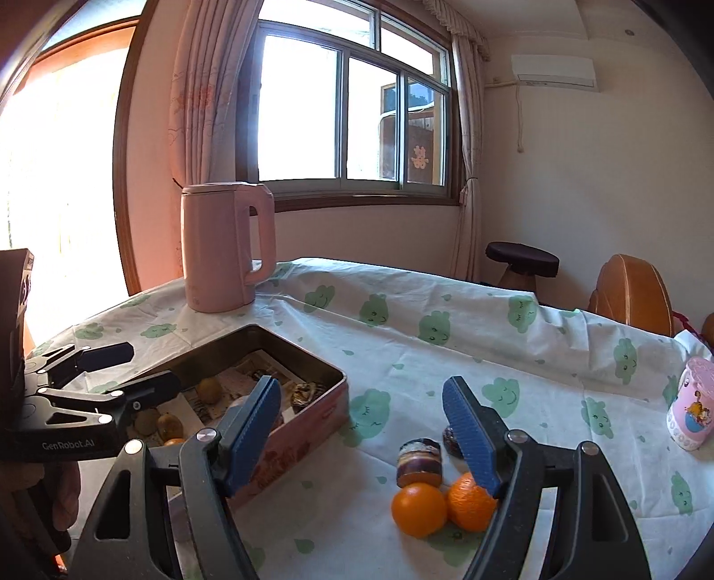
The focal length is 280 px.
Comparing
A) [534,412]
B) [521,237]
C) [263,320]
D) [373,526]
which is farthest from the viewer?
[521,237]

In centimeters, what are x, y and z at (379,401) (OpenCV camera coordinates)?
(1.9, 9.0, 25.3)

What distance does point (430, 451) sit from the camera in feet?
0.555

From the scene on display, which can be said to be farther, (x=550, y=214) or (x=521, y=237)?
(x=521, y=237)

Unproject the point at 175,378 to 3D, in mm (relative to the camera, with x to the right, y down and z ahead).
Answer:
(-116, 44, 139)

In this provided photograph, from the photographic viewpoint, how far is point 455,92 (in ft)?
5.517

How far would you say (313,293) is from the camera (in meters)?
0.443

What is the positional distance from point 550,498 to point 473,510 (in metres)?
0.083

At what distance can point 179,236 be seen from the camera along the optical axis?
2.831 feet

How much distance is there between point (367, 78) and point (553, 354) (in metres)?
1.849

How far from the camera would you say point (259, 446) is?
0.267 ft

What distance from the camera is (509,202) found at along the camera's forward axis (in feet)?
6.703

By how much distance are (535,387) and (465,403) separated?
0.794ft

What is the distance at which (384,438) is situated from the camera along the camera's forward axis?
213 millimetres

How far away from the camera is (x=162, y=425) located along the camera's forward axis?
17.4cm

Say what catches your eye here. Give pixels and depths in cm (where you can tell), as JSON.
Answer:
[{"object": "striped chunk", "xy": [420, 461], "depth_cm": 16.2}, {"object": "dark fruit", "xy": [450, 437]}, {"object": "pink cup", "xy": [692, 410]}, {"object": "cloud-print tablecloth", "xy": [447, 312], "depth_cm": 35.8}, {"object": "pink kettle", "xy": [223, 250], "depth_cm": 39.9}]

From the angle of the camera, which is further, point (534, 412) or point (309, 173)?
point (309, 173)

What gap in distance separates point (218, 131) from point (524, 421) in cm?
119.0
